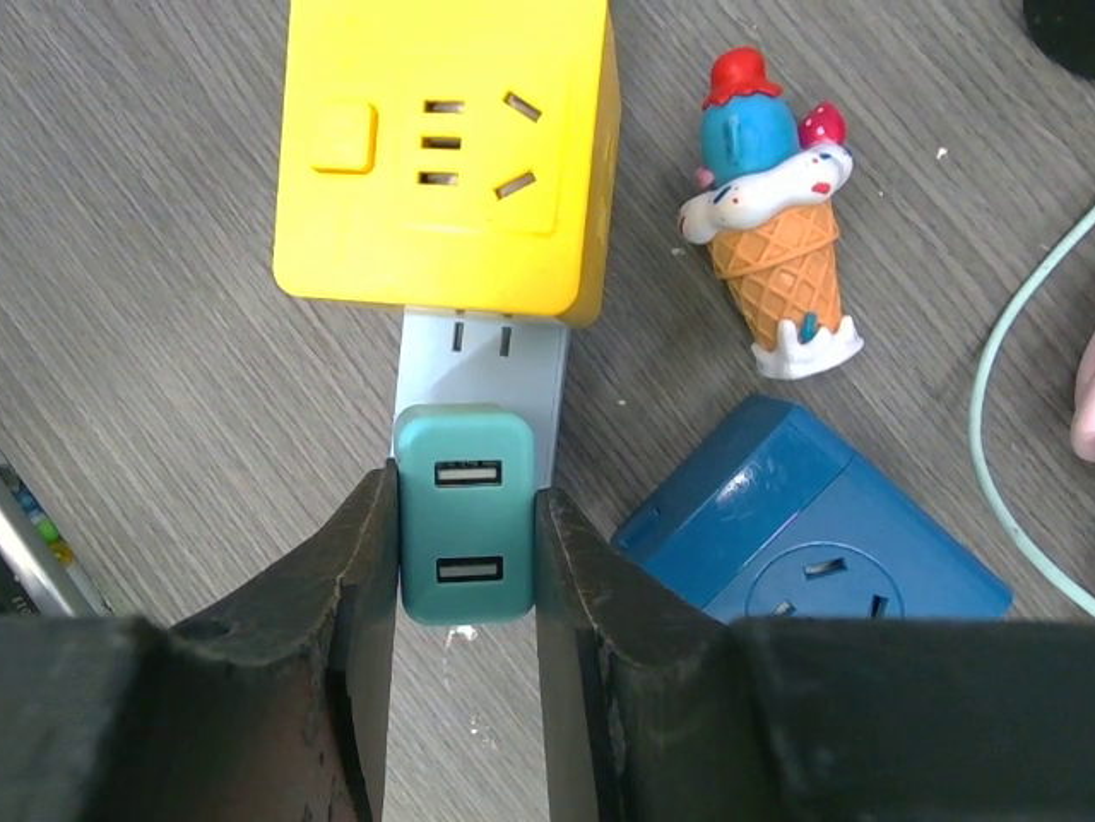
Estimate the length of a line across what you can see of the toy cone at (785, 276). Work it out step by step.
True size: about 2.7 cm
Endpoints: (769, 222), (801, 328)
Size in the image = sqrt((801 - 769)^2 + (328 - 222)^2) = 111 px
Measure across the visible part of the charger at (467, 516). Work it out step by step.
True size: about 4.0 cm
Endpoints: (462, 404), (472, 622)
Size in the image = sqrt((472 - 462)^2 + (622 - 404)^2) = 218 px
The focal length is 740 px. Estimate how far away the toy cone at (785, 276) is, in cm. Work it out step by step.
Distance = focal length * true size / size in the image = 740 * 2.7 / 111 = 18.0 cm
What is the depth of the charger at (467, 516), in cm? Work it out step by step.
Distance = focal length * true size / size in the image = 740 * 4.0 / 218 = 13.6 cm
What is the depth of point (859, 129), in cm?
19.9
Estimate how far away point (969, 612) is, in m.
0.147
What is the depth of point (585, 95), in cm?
12.7
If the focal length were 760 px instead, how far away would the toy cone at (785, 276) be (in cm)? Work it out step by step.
Distance = focal length * true size / size in the image = 760 * 2.7 / 111 = 18.5 cm
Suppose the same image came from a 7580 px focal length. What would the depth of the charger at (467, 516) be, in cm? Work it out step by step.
Distance = focal length * true size / size in the image = 7580 * 4.0 / 218 = 139.1 cm
